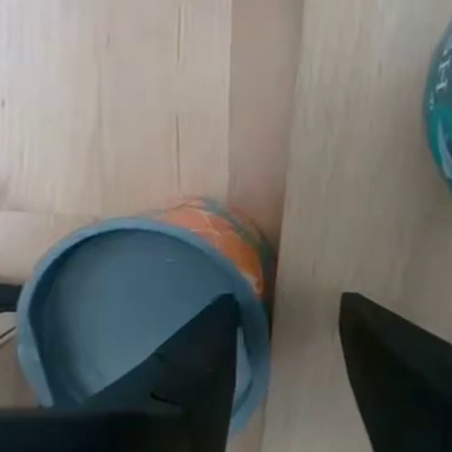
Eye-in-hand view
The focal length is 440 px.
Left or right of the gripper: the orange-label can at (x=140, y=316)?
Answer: left
